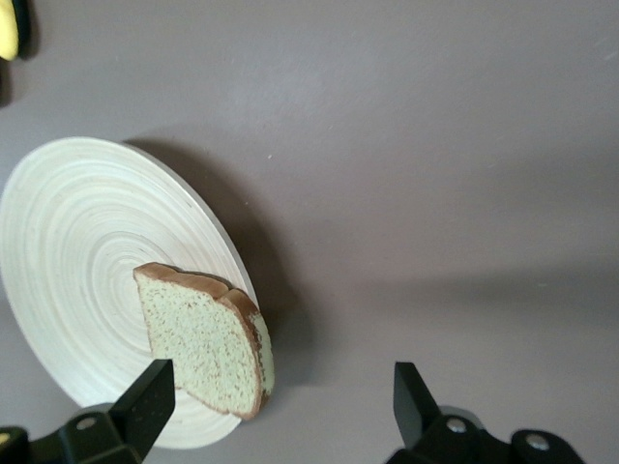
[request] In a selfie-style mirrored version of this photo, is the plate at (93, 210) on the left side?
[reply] No.
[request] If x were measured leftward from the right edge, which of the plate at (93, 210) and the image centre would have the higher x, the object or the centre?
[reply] The object.
